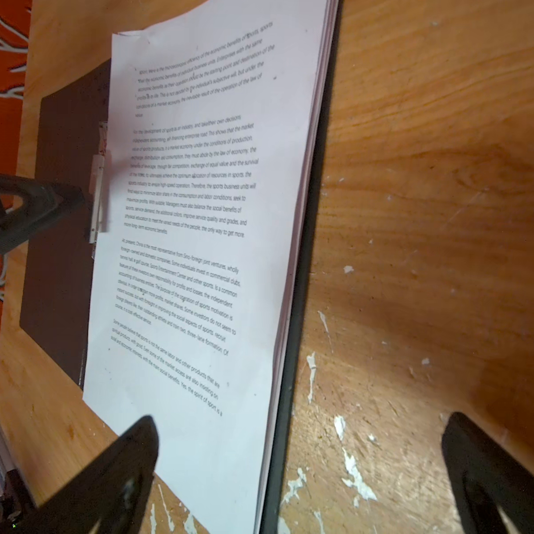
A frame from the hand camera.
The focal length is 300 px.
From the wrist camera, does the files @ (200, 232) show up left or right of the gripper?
Left, no doubt.
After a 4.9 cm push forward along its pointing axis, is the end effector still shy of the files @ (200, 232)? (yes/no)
Yes.
